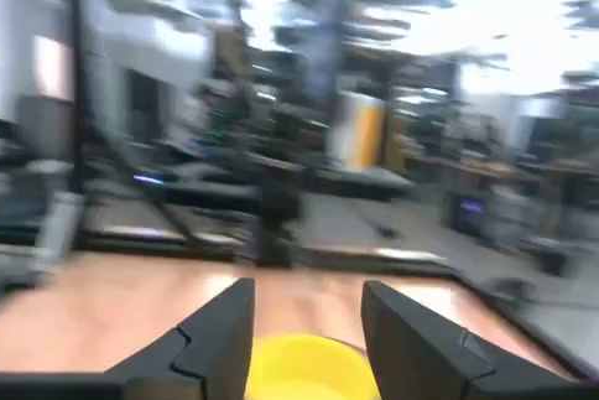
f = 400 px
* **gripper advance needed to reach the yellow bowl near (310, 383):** 7.6 in
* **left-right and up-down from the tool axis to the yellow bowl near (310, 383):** 0.7 in to the right, then 8.1 in down
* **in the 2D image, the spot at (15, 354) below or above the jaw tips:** below
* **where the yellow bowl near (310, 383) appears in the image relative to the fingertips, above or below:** below
